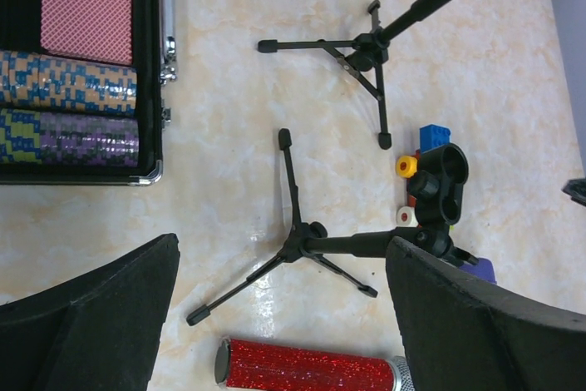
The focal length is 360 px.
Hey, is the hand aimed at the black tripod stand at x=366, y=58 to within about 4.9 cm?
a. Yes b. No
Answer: b.
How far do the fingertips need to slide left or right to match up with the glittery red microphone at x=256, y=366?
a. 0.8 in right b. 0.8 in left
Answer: b.
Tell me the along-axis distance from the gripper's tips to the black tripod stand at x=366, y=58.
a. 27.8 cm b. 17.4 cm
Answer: a.
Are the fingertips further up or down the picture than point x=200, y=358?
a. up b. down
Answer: a.
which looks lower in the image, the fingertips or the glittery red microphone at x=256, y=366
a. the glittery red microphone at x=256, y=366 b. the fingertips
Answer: a.
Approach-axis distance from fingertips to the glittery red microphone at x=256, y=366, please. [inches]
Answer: 0.4 in
